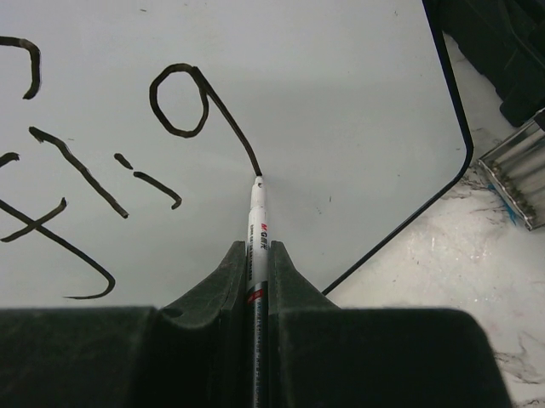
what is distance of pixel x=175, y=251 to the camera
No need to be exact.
19 cm.
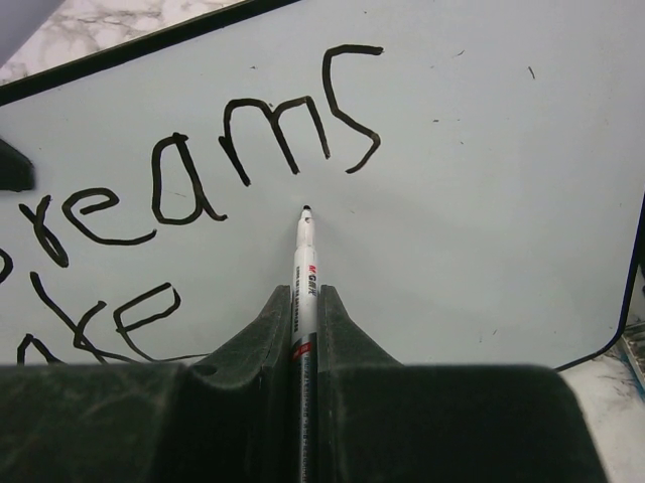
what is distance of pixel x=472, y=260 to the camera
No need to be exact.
23 cm.
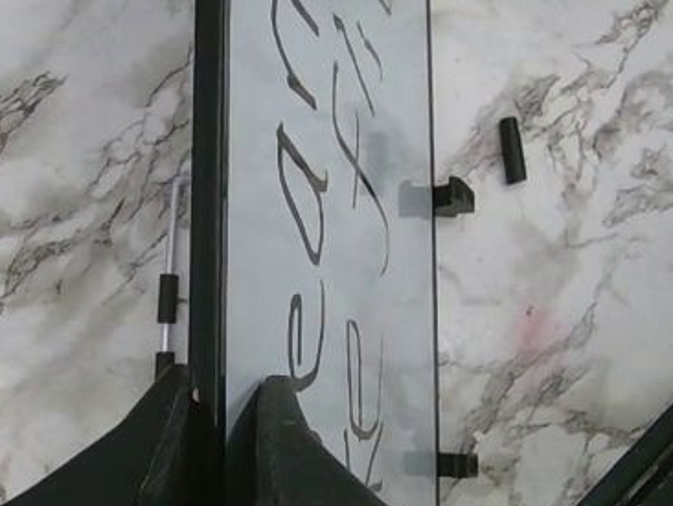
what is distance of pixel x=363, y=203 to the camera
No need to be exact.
25 cm.
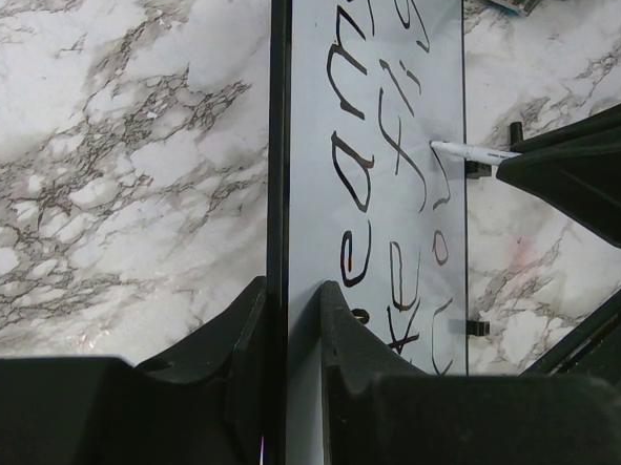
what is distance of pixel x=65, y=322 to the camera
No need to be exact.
34 cm.
